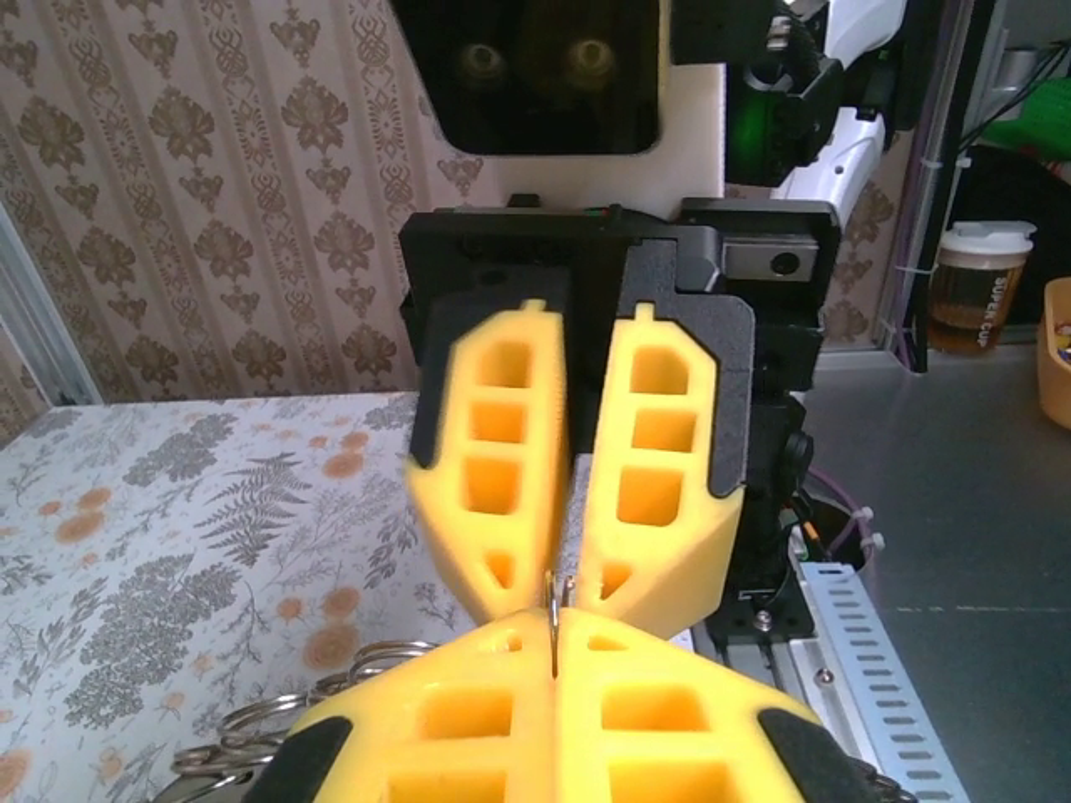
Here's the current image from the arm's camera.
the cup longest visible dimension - 5.7 in
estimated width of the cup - 3.2 in
